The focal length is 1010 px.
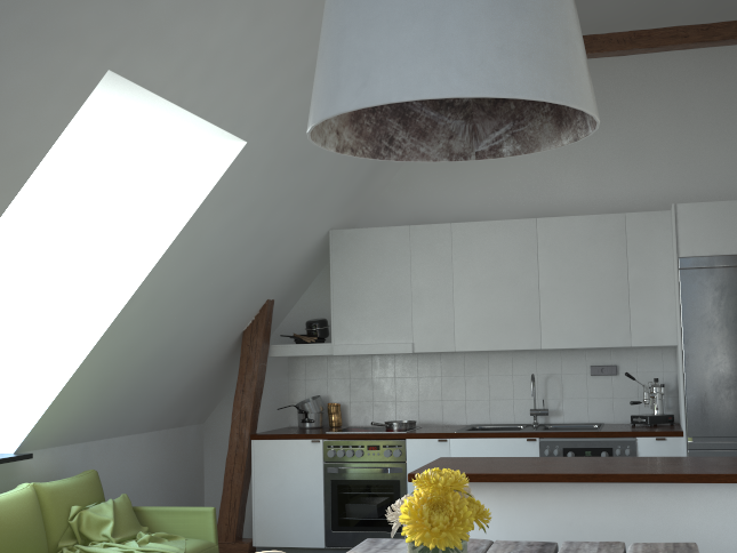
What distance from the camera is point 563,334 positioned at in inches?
270

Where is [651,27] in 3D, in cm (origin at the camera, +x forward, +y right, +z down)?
(731, 206, -181)

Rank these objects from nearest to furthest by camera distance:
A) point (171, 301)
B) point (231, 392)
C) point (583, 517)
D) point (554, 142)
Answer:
point (554, 142) → point (583, 517) → point (171, 301) → point (231, 392)

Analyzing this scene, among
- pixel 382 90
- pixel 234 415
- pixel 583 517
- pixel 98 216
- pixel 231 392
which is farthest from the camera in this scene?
pixel 231 392

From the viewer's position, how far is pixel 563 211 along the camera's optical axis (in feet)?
24.2

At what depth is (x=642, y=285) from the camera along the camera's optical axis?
675cm

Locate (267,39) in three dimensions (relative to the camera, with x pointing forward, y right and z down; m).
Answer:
(4.86, -0.48, -1.14)

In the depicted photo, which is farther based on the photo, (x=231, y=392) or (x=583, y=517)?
(x=231, y=392)

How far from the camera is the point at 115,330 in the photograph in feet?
18.5

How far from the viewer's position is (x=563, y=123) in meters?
2.58

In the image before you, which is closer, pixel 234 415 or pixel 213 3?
pixel 213 3

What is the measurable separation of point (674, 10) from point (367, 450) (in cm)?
384

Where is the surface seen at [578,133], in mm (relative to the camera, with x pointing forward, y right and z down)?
(2521, 526, -359)

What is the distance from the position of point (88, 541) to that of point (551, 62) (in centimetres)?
425

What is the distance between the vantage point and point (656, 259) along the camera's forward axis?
6.74 m

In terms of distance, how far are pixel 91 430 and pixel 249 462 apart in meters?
1.38

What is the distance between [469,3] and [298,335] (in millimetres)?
5622

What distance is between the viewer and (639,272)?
6763mm

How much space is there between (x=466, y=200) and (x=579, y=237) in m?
1.04

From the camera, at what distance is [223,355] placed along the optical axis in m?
7.34

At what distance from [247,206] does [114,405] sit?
5.04 ft

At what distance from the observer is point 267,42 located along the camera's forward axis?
4.88 metres

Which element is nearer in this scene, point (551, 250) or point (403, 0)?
point (403, 0)
